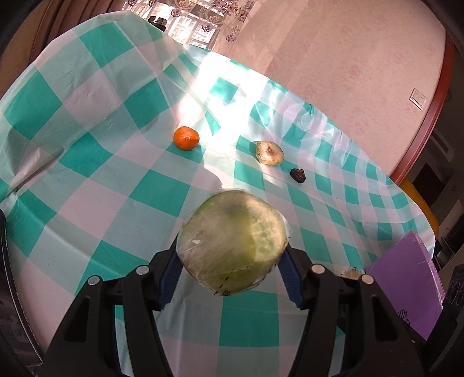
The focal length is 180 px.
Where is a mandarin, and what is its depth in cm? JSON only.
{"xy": [186, 138], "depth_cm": 25.8}
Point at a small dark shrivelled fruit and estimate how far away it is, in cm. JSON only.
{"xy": [297, 175], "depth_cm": 37.6}
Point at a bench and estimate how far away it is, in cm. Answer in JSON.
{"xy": [86, 162], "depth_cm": 16.1}
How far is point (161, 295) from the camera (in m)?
0.065
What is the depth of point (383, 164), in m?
0.625
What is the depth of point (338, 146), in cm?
46.5
